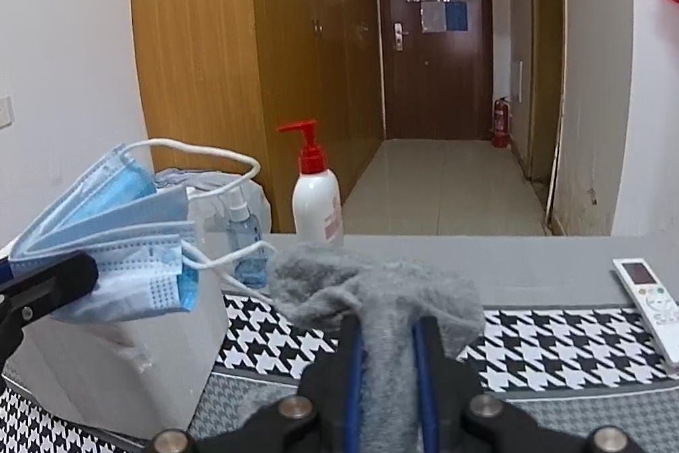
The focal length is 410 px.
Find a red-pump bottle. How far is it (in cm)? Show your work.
Pixel: (316, 202)
Opposite edges: (294, 186), (337, 178)
Span in the image = √((337 − 294)² + (186 − 178)²) = 44 px
Actual span ≈ 4.5 cm
Depth = focal length × actual span ÷ span in the image = 410 × 4.5 ÷ 44 = 41.9 cm
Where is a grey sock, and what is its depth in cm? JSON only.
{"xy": [382, 323], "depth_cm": 11.2}
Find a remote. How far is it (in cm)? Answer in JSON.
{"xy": [660, 309], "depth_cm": 36.4}
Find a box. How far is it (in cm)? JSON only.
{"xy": [133, 356], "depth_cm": 23.2}
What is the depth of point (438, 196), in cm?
265.6
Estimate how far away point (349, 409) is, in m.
0.080
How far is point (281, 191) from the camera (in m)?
1.647
